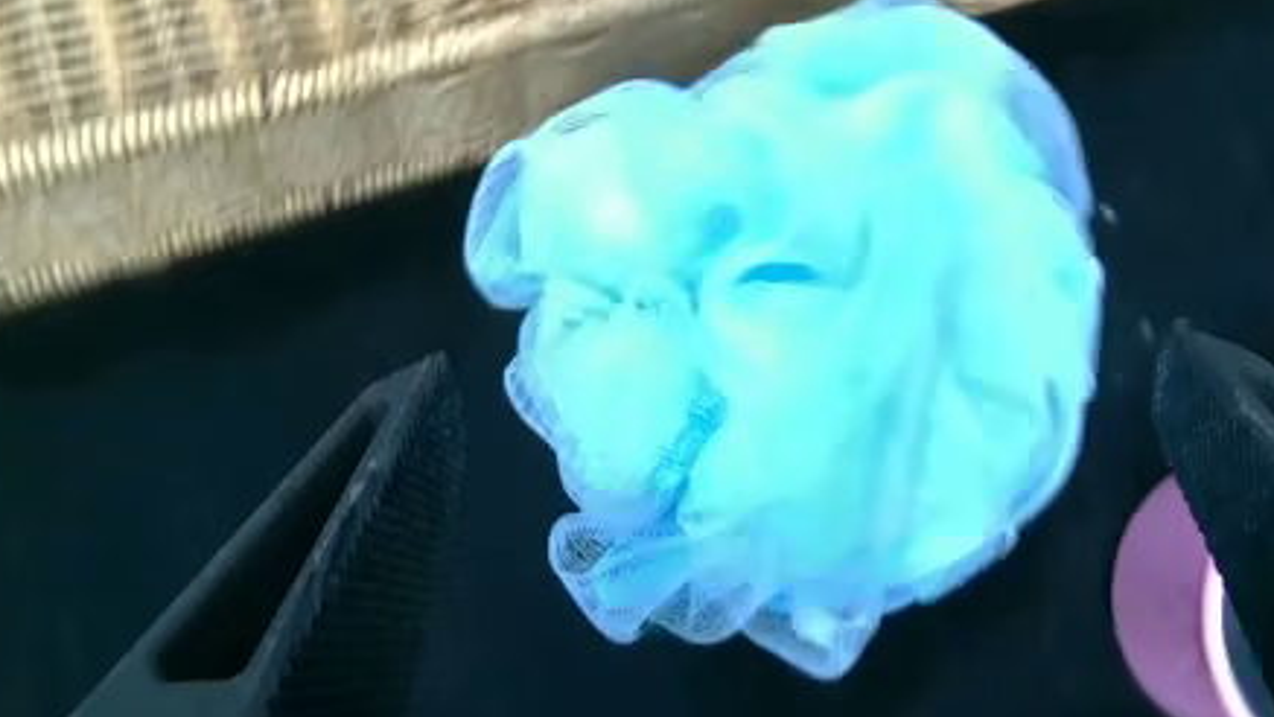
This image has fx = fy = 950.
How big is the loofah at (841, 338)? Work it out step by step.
Actual size ≈ 12.5 cm
Edges: (529, 425), (1100, 266)
Apparent size = √((1100 − 529)² + (425 − 266)²) = 593 px
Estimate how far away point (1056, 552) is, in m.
0.273
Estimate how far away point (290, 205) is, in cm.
25.0
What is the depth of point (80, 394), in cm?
24.7
